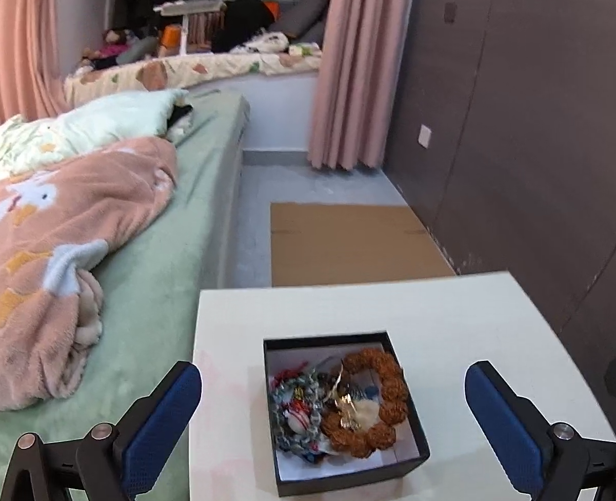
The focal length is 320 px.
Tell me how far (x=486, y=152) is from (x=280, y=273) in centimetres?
81.0

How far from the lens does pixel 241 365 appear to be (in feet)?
0.919

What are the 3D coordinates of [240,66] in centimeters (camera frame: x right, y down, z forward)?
(-36.2, -94.9, 140.8)

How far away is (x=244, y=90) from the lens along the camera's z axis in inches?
58.67

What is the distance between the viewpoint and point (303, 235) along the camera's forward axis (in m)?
1.238

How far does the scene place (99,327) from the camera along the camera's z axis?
286 millimetres

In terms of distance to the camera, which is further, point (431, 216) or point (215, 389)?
point (431, 216)

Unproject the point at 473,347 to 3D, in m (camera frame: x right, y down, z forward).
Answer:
(0.185, 0.108, 0.308)

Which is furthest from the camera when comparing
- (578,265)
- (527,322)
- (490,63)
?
(490,63)

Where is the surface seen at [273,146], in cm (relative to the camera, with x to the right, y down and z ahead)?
(-19.9, -59.1, 172.0)

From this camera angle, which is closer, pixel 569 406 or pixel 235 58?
pixel 569 406

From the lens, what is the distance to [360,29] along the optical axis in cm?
123.9

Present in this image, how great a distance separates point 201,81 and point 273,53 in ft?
1.322

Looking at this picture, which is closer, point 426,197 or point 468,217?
point 468,217

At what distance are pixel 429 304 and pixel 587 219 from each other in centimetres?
54.9

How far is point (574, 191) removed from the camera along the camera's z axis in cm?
55.7

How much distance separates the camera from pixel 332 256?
1.141 m

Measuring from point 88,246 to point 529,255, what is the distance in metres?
0.979

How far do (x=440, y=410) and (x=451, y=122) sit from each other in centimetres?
115.6

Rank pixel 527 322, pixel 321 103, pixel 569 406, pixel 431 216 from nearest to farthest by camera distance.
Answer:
pixel 569 406 < pixel 527 322 < pixel 431 216 < pixel 321 103

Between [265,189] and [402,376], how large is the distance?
55.80 inches

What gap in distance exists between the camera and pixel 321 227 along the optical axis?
1292 mm

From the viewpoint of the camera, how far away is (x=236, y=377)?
10.61 inches
